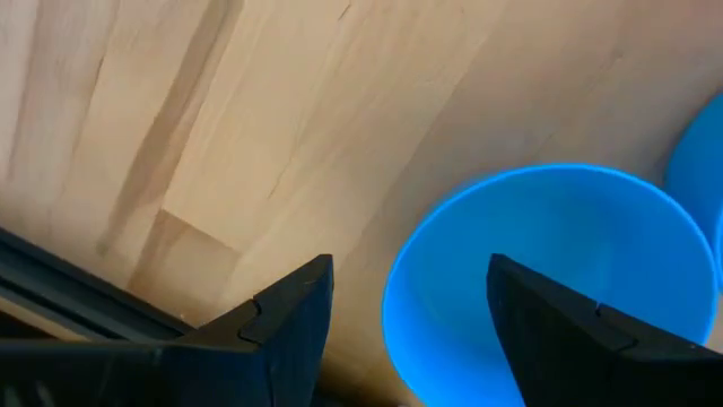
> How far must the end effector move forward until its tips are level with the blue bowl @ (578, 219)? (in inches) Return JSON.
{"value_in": 2.5}
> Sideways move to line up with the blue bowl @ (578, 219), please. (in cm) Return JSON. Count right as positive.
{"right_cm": 9.1}
